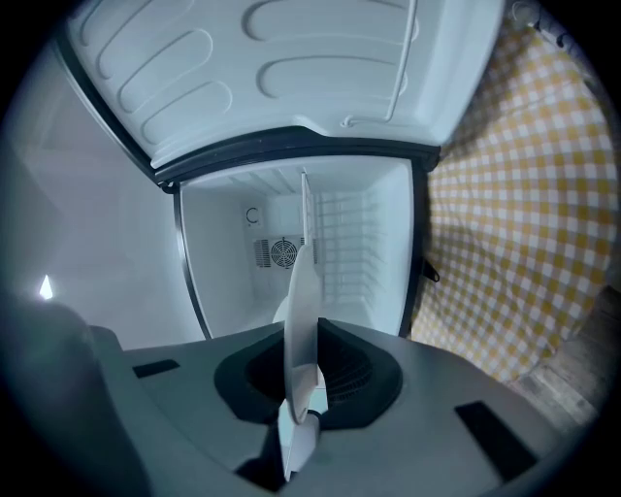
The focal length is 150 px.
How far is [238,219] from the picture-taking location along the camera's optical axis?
40.9 centimetres

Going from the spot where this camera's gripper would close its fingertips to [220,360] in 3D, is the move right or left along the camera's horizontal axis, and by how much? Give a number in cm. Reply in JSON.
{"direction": "left", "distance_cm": 3.0}

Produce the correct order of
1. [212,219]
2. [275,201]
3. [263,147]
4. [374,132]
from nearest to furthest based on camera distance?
[374,132] → [263,147] → [212,219] → [275,201]

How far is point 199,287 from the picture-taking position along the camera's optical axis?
0.265 meters

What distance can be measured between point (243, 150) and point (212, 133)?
0.044 meters

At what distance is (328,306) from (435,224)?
36.6 centimetres

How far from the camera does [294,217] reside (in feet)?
1.381

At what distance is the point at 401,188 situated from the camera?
21.6 cm

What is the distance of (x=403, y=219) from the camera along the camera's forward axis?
8.83 inches

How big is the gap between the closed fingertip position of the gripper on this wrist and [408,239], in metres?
0.212

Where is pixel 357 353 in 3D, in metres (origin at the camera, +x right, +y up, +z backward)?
(0.024, -0.052, -0.062)

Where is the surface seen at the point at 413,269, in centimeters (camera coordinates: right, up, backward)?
(17.9, -3.6, -22.2)

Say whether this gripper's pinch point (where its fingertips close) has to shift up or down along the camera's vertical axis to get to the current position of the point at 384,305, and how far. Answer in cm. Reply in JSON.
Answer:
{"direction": "down", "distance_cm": 7.8}

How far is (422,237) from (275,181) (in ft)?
0.945

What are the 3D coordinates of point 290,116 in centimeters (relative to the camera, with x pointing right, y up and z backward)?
(-2.0, 13.5, -12.0)

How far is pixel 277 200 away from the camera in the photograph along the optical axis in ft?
1.355

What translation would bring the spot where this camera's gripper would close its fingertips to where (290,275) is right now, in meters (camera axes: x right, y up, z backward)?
(-0.054, -0.032, -0.350)

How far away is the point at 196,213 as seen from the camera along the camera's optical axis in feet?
0.846

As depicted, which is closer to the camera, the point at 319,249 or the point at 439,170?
the point at 439,170

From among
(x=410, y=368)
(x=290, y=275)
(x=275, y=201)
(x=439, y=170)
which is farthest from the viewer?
(x=290, y=275)

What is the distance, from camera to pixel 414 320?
0.251 metres

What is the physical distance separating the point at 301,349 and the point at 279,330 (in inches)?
0.83

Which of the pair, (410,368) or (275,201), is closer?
(410,368)

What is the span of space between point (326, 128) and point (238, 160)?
0.443ft

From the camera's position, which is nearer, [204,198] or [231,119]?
[231,119]

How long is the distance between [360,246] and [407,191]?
0.237 meters

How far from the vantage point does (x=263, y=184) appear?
0.288 metres
